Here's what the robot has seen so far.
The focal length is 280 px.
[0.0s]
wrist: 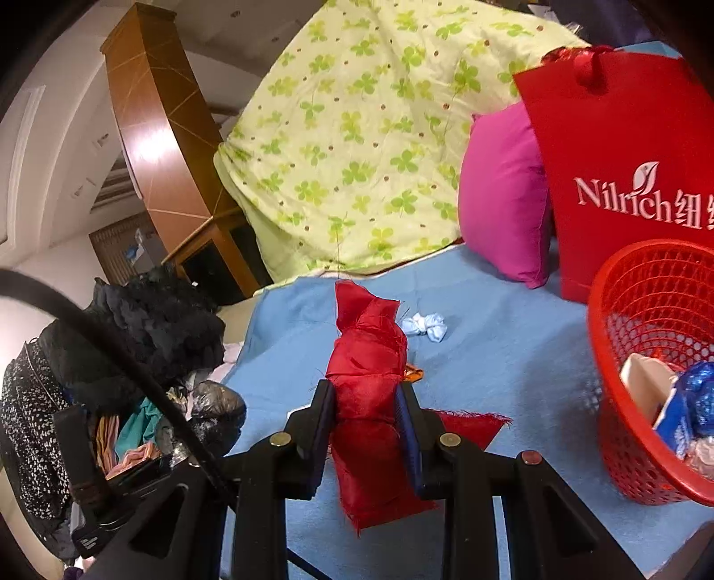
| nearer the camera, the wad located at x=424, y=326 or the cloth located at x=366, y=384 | The cloth. |
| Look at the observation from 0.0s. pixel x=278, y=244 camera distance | 1180 mm. |
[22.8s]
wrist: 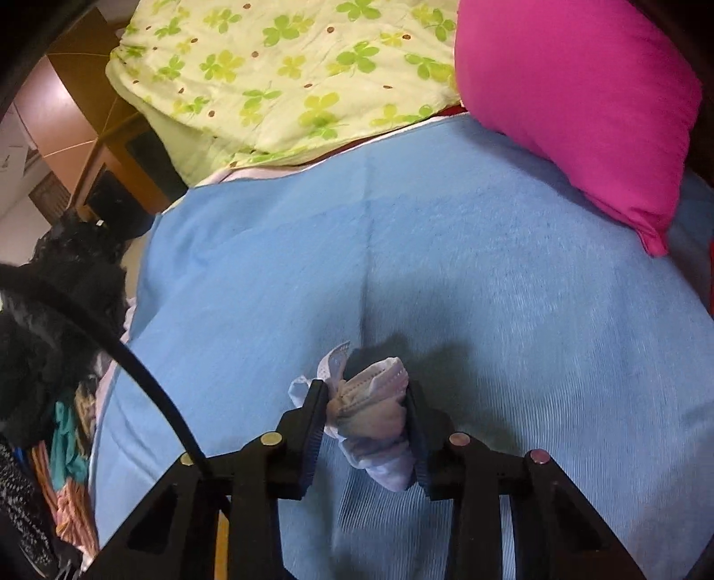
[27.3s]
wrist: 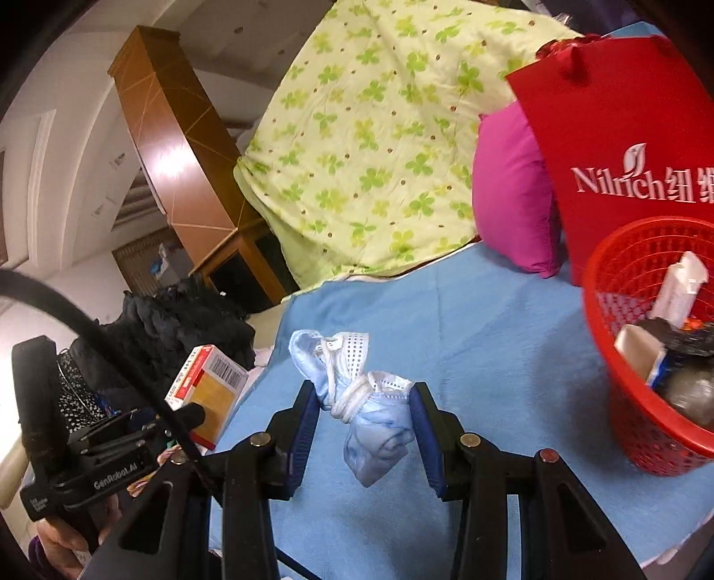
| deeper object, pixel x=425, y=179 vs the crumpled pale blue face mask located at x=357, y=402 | Pixel x=425, y=179. |
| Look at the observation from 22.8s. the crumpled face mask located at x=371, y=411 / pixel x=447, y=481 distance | 47 mm. |
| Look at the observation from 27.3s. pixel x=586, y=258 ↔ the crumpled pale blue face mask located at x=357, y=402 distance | 389 mm. |
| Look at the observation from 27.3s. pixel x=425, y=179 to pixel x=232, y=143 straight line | 1087 mm. |
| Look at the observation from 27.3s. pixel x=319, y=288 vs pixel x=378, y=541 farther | Pixel x=319, y=288. |
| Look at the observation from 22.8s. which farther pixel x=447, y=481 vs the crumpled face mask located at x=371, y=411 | The crumpled face mask located at x=371, y=411. |
